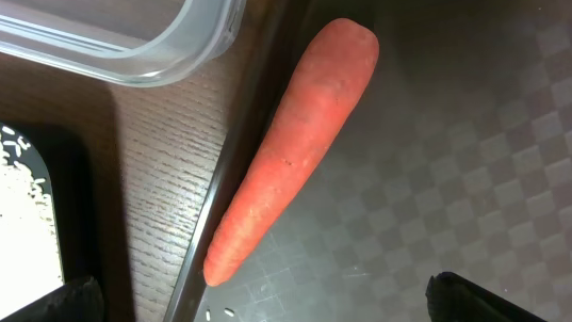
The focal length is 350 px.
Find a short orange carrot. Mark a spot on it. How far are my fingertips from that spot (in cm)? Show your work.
Where the fingertips would meet: at (262, 293), depth ≈ 9.5 cm
Short orange carrot: at (334, 68), depth ≈ 13.5 cm
Forward = object depth - fingertip depth = 13.5 - 9.5 = 4.0 cm
Right of the fingertips ≈ 2.8 cm
Down from the fingertips ≈ -7.3 cm
Total distance = √(forward² + right² + down²) = √(4.0² + 2.8² + (-7.3)²) = 8.8 cm
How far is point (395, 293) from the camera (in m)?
0.189
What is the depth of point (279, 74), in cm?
16.6
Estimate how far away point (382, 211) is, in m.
0.179
